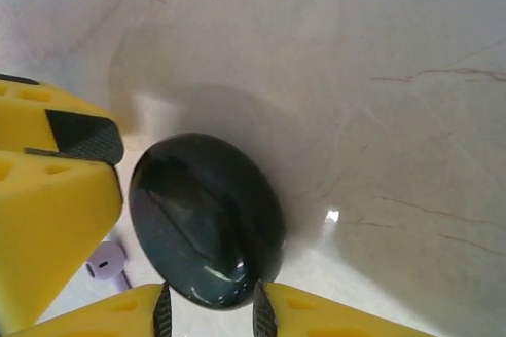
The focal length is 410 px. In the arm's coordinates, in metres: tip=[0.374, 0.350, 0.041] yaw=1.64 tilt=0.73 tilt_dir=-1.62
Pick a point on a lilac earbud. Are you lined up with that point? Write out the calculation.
Lilac earbud: at (105, 265)
Going straight down, the gripper lands at: (227, 290)
Offset right in the image ≈ -0.075 m
Offset up in the image ≈ -0.037 m, ignoring height (the point only appears above the landing spot because of the viewpoint)
Image right, in the arm's axes = (cos(yaw), sin(yaw)) = (cos(1.64), sin(1.64)) = (-0.069, 0.998)
Image up, in the arm's axes = (-sin(yaw), cos(yaw)) = (-0.998, -0.069)
Move = offset right × image right + offset up × image up = -0.075 × (-0.069, 0.998) + (-0.037) × (-0.998, -0.069) = (0.042, -0.072) m
New position = tip + move = (0.374, 0.350) + (0.042, -0.072) = (0.416, 0.278) m
Distance to move = √(0.042² + (-0.072)²) = 0.083 m
Lined up (within 0.02 m)? 0.083 ≥ 0.02, so no
